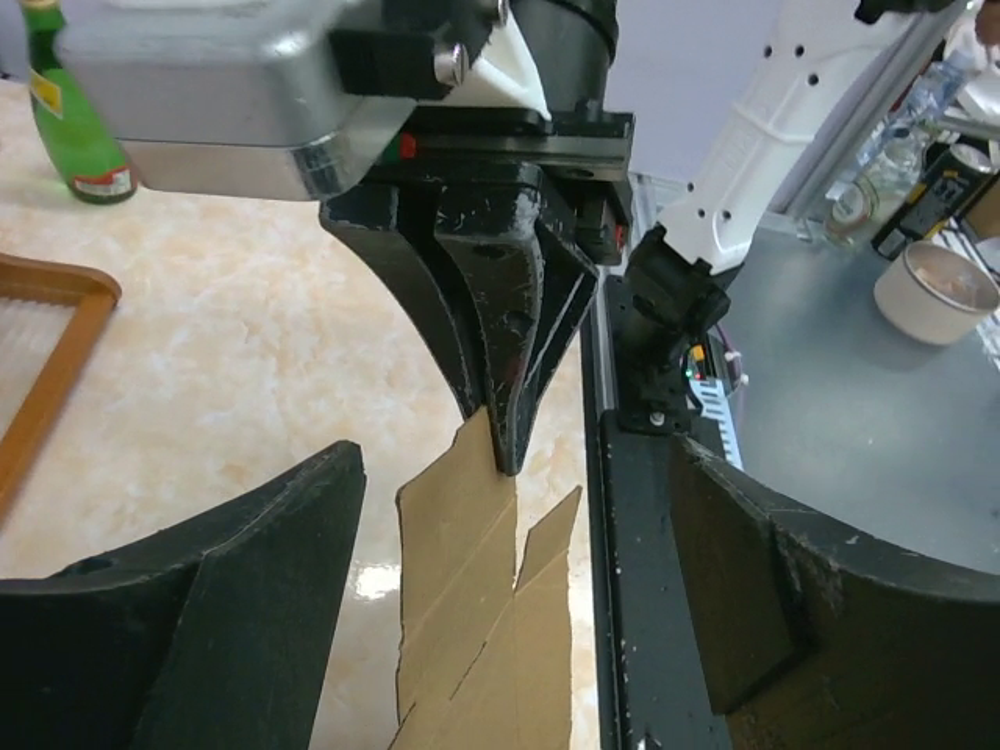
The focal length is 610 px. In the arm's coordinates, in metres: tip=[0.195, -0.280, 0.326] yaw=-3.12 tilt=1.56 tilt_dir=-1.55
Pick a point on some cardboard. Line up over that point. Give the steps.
Cardboard: pixel (460, 647)
Where the gripper would land: (472, 575)
Gap right in the picture ≈ 0.000 m
Gap up in the picture ≈ -0.016 m
Picture right, in the arm's axes = (cos(yaw), sin(yaw)) = (cos(-3.12), sin(-3.12)) = (-1.000, -0.022)
Picture up, in the arm's axes = (-sin(yaw), cos(yaw)) = (0.022, -1.000)
Move = gap right · picture right + gap up · picture up = 0.000 · (-1.000, -0.022) + (-0.016) · (0.022, -1.000) = (0.000, 0.016) m
Target = tip + move = (0.195, -0.280) + (0.000, 0.016) = (0.195, -0.264) m
Length of the move = √(0.000² + 0.016²) = 0.016 m
Lined up before moving (within 0.02 m)? 0.016 < 0.02, so yes
